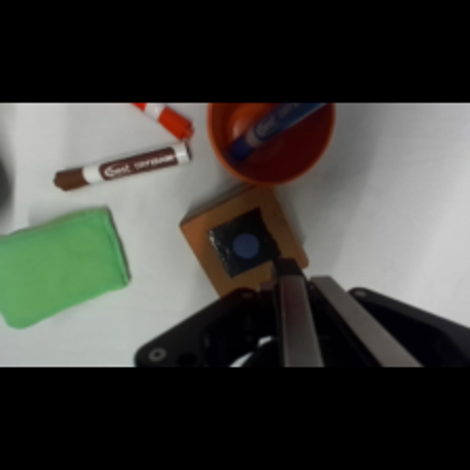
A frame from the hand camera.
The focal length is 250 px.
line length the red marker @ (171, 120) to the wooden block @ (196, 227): 9.5 cm
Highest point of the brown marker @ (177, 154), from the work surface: 1.9 cm
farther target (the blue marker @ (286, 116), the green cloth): The green cloth
